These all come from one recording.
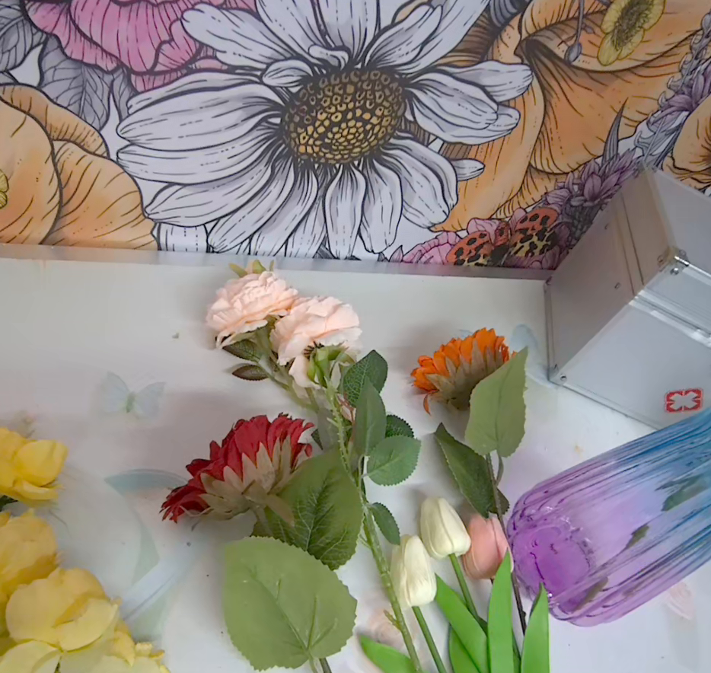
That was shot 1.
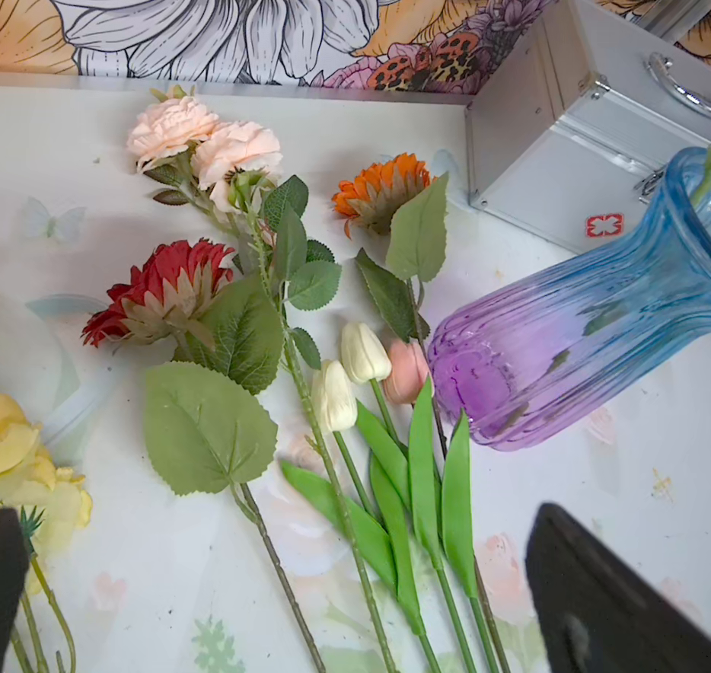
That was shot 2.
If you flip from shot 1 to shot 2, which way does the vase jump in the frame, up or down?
Up.

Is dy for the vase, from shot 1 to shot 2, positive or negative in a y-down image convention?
Negative.

